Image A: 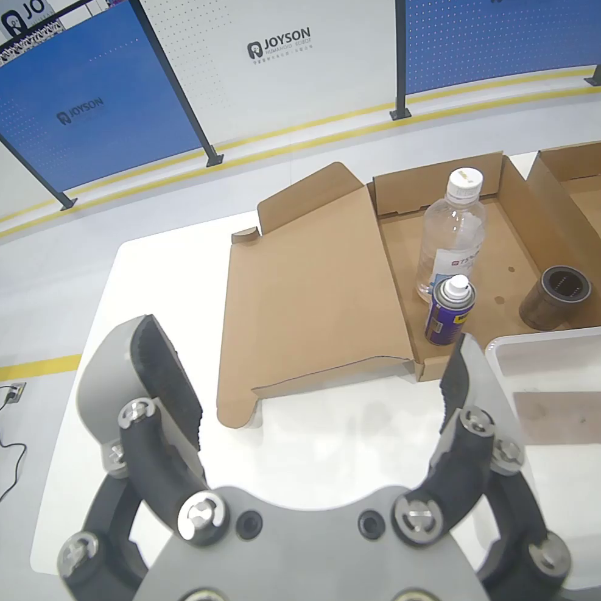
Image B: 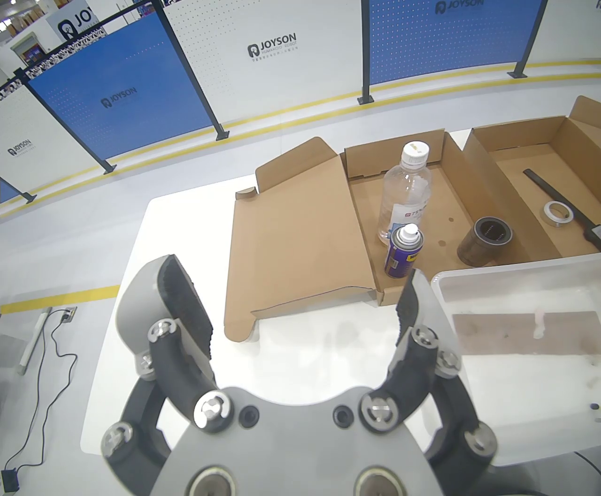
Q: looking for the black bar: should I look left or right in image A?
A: right
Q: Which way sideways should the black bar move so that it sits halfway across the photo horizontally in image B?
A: right
